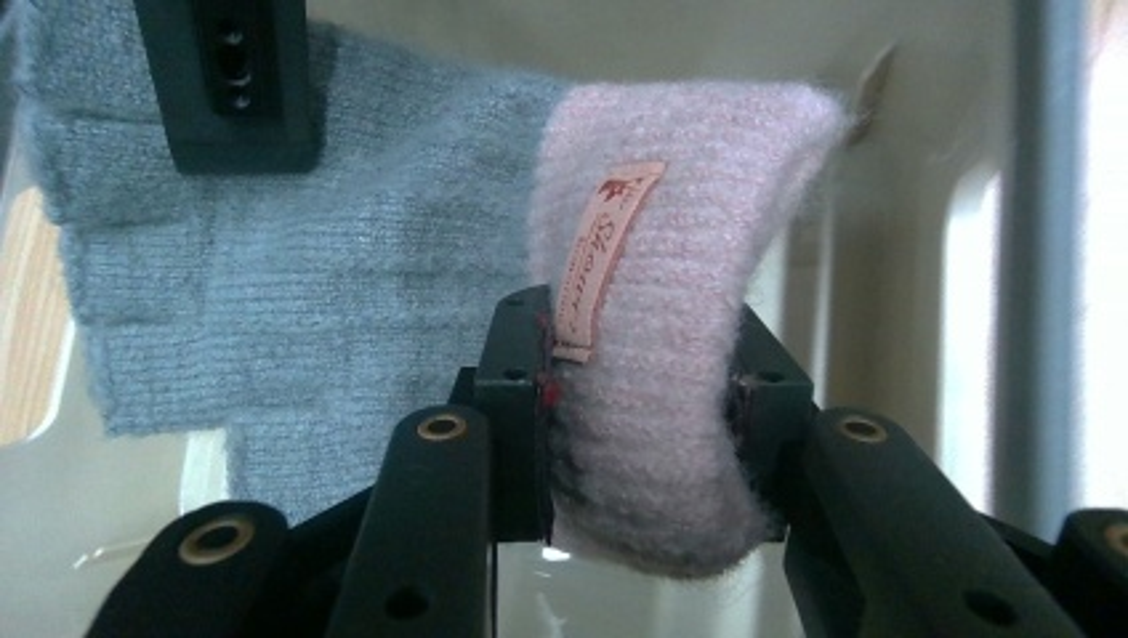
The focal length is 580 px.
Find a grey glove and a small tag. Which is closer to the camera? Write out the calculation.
Grey glove: at (267, 267), depth ≈ 10.9 cm
Small tag: at (605, 261), depth ≈ 8.8 cm
Compare the depths: 8.8 < 10.9
Closer to the camera: small tag
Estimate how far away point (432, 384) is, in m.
0.11
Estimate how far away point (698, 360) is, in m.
0.08
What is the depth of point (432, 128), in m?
0.12
